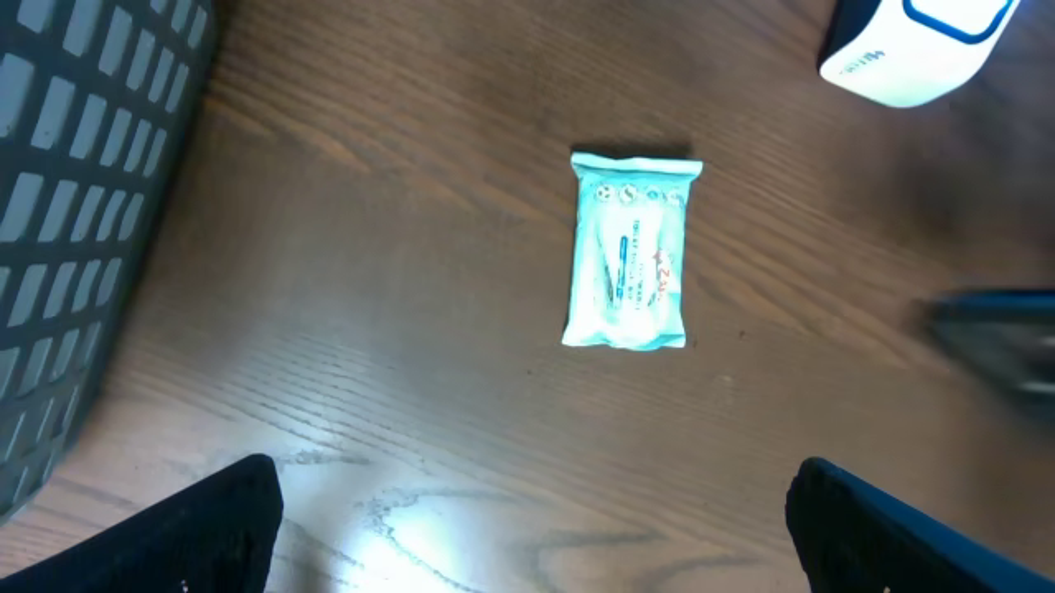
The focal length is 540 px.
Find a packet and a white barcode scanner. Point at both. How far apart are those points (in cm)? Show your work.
Packet: pixel (623, 313), depth ≈ 36.0 cm
White barcode scanner: pixel (910, 46), depth ≈ 35.1 cm
Gap in the image plane ≈ 25.9 cm
Depth gap = 36.0 − 35.1 = 0.9 cm
Total distance = √(gap in the image plane² + depth gap²) = √(25.9² + 0.9²) = 25.9 cm
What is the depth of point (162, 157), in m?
0.303
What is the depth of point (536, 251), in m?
0.373
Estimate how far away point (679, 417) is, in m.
0.401
